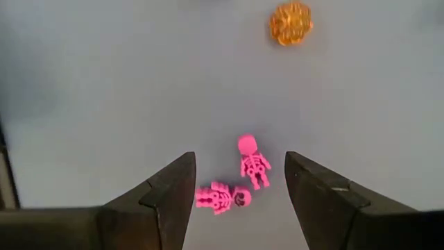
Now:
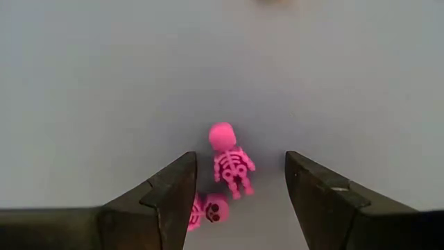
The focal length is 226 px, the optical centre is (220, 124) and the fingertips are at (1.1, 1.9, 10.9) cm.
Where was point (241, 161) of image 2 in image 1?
[261, 162]
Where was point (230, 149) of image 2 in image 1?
[253, 154]
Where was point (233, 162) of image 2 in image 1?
[255, 163]
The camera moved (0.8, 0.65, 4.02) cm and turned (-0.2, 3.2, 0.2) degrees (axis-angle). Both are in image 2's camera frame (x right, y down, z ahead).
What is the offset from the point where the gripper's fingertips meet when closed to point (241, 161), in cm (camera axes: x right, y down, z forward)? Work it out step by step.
Match in image 1: (261, 162)
Lens distortion: small
Corrected for the turn = (261, 162) rotated by (0.2, -3.2, -0.2) degrees = (248, 161)
Parallax in x = 248 - 241 = 7 px, too small to triangulate
Estimated depth ≈ 9.8 cm
Right of the camera = (x - centre x) · depth / focal length = (241 - 220) · 9.8 / 226 = 0.9 cm
Down from the camera = (y - centre y) · depth / focal length = (161 - 124) · 9.8 / 226 = 1.6 cm
From the fingertips = (right, down, depth) - fingertips = (0.9, 1.6, 9.8) - (1.1, 1.9, 10.9) = (-0.2, -0.3, -1.1) cm
Between the fingers? yes
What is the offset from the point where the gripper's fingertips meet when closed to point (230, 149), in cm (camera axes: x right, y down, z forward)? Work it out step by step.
Match in image 1: (253, 154)
Lens distortion: small
Corrected for the turn = (253, 154) rotated by (0.2, -3.2, -0.2) degrees = (240, 153)
Parallax in x = 240 - 230 = 10 px
Pixels from centre = 240 - 220 = 20 px
Depth = (focal length · move right - pixels from centre · move ahead) / parallax = (226 · 0.8 - 20 · 4.02) / 10 = (180.8 - 80.4) / 10 = 100.4 / 10 = 10.0 cm
Right of the camera = (x - centre x) · depth / focal length = (230 - 220) · 10.0 / 226 = 0.4 cm
Down from the camera = (y - centre y) · depth / focal length = (149 - 124) · 10.0 / 226 = 1.1 cm
From the fingertips = (right, down, depth) - fingertips = (0.4, 1.1, 10.0) - (1.1, 1.9, 10.9) = (-0.7, -0.8, -0.9) cm
Between the fingers? yes
